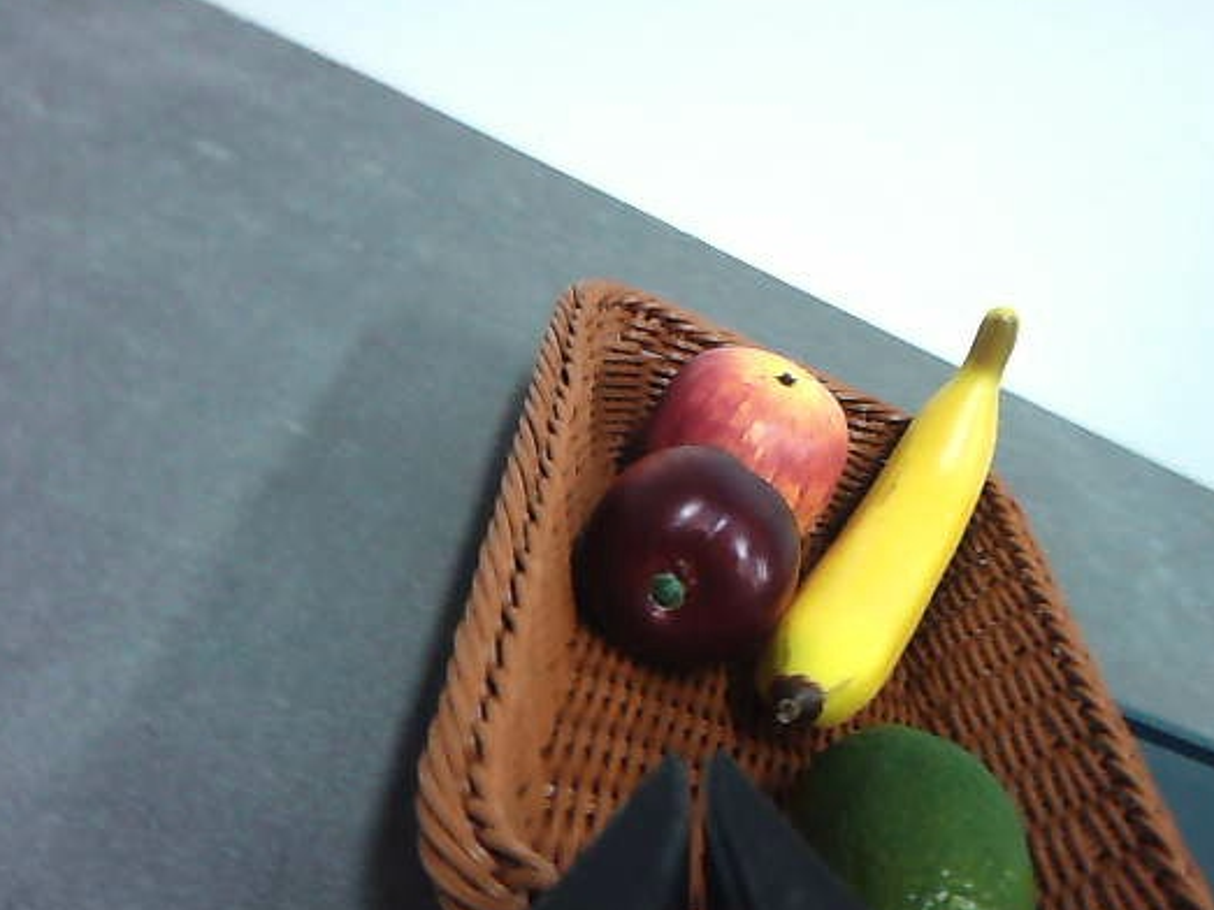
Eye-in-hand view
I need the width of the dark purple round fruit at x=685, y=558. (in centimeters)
6.2 centimeters, roughly.
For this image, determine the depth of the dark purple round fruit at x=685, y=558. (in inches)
Close to 11.5 inches.
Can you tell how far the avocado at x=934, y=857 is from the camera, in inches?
It's 9.2 inches away.
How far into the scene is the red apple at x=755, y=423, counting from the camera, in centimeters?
Roughly 34.3 centimeters.
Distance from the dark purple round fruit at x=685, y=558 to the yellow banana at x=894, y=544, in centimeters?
Approximately 9.2 centimeters.
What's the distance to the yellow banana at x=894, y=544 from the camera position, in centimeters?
I'd say 35.3 centimeters.
